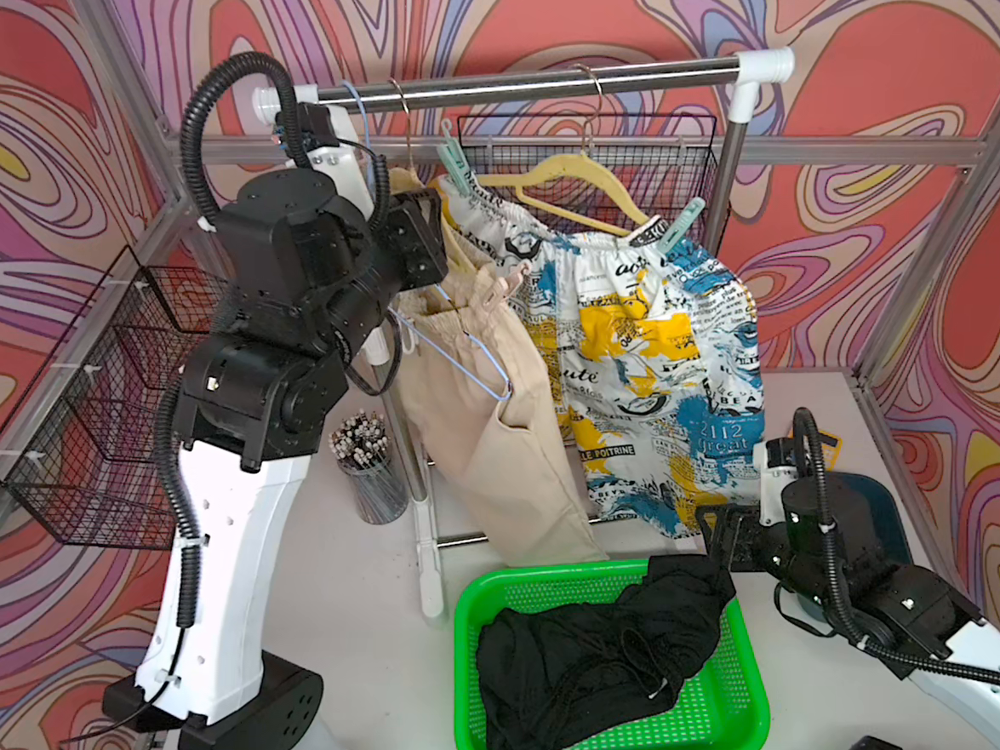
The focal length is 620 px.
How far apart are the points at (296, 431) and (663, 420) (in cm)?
52.5
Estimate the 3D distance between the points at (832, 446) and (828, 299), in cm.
27.3
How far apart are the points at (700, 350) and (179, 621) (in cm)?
53.1
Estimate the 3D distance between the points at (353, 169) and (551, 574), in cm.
56.8
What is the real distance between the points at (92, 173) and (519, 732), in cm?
88.1
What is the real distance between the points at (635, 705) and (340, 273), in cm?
65.4
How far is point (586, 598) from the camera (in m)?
0.89
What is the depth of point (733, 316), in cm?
63.2
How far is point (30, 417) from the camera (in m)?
0.67
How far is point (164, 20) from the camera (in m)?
0.79
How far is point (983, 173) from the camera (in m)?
0.92
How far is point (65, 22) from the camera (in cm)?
74.5
